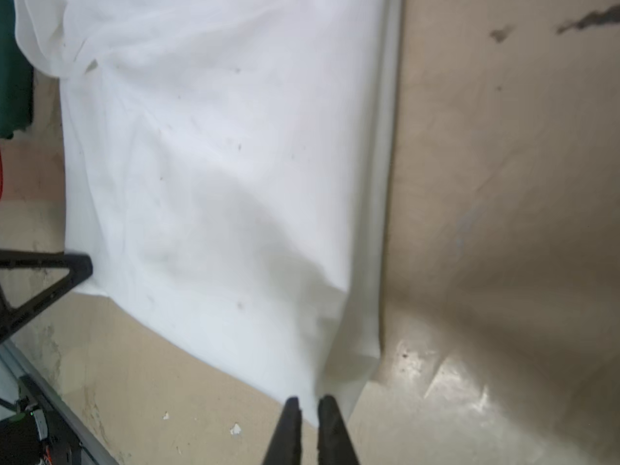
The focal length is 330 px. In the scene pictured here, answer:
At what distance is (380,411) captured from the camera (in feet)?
0.44

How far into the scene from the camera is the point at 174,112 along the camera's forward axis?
165 millimetres

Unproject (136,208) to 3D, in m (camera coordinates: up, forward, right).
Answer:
(0.014, 0.203, -0.107)

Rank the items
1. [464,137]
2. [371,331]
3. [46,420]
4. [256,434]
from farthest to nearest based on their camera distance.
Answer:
[46,420] > [256,434] > [371,331] > [464,137]

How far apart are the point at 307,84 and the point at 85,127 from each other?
0.20 meters

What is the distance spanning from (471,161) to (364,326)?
68 millimetres

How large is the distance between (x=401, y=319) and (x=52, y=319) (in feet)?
1.41

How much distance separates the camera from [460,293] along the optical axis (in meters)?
0.11

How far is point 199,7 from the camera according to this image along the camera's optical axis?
0.14m

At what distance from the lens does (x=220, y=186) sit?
0.491ft

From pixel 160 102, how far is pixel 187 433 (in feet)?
0.65

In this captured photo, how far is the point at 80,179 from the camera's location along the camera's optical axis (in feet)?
0.88

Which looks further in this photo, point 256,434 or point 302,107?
point 256,434

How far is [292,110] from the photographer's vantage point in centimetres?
12.6

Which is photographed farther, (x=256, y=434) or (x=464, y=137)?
(x=256, y=434)

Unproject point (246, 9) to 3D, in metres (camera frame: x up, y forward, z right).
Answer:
(0.083, 0.130, -0.025)

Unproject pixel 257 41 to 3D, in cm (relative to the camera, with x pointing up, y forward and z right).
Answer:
(7.1, 13.0, -2.1)

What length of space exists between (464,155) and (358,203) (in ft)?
0.12

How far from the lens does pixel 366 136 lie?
119 mm

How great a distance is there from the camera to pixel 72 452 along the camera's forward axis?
0.35 meters

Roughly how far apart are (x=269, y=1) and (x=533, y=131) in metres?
0.10

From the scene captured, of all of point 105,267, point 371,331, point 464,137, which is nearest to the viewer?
point 464,137

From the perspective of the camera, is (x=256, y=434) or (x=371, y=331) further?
(x=256, y=434)
